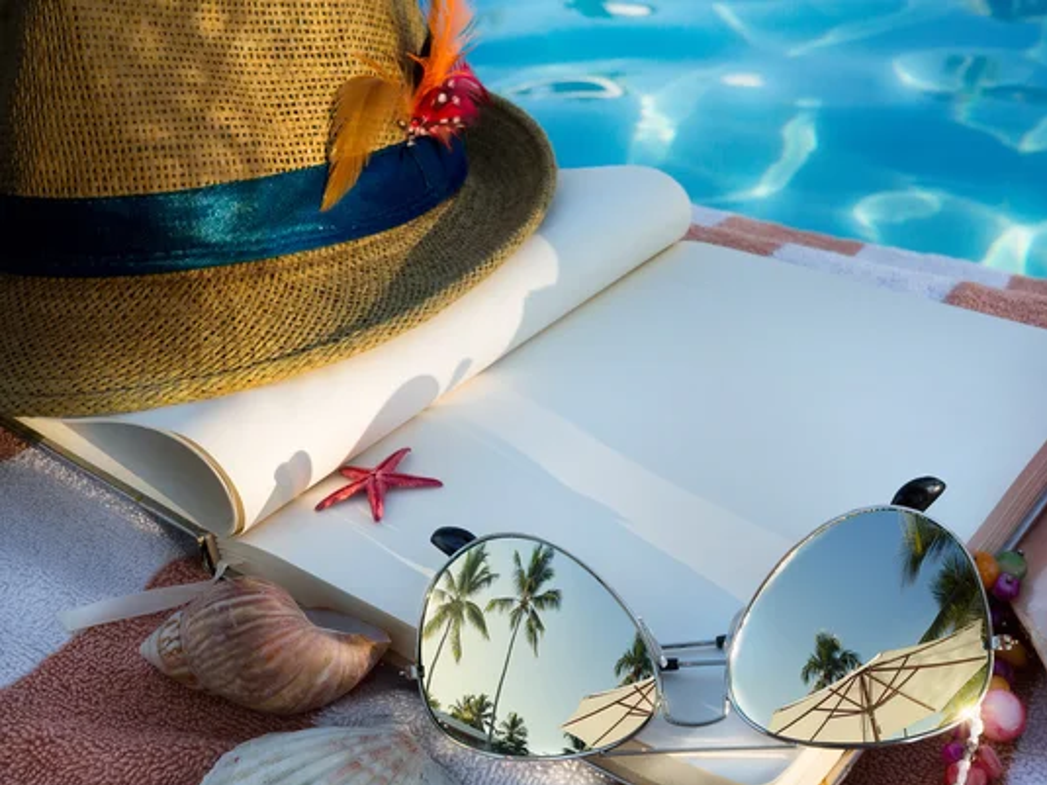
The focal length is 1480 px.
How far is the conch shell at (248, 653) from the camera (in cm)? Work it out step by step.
Opposite edges: (174, 610), (356, 686)
Physical size ≈ 5.0 cm
Apparent size = √((356 − 174)² + (686 − 610)²) = 197 px
Depth = focal length × physical size / apparent size = 1480 × 5.0 / 197 = 37.6 cm
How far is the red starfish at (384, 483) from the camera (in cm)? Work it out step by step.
Opposite edges: (314, 507), (409, 452)
Physical size ≈ 3.1 cm
Apparent size = √((409 − 314)² + (507 − 452)²) = 110 px
Depth = focal length × physical size / apparent size = 1480 × 3.1 / 110 = 41.7 cm
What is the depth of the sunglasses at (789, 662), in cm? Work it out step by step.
Opposite edges: (415, 655), (990, 618)
Physical size ≈ 13.5 cm
Apparent size = √((990 − 415)² + (655 − 618)²) = 576 px
Depth = focal length × physical size / apparent size = 1480 × 13.5 / 576 = 34.7 cm
